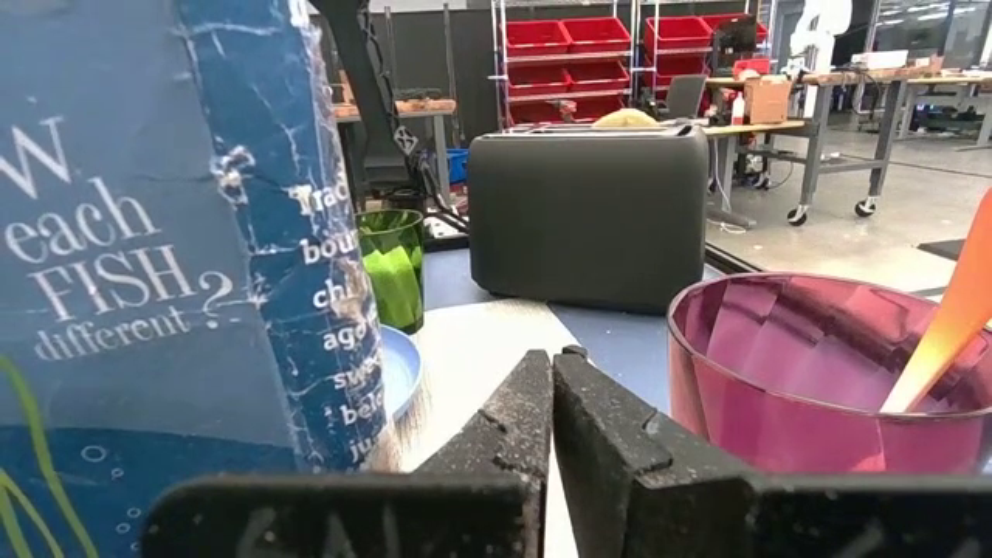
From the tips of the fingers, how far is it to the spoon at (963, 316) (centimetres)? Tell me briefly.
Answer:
The fingertips are 14.6 cm from the spoon at (963, 316).
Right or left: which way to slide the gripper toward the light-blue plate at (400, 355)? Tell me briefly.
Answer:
I'm going with left.
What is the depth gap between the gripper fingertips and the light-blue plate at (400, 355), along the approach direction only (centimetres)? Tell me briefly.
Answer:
27.7 cm.
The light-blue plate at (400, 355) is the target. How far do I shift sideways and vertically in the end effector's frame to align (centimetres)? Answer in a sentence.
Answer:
Move the gripper 9.4 cm to the left and 15.2 cm down.
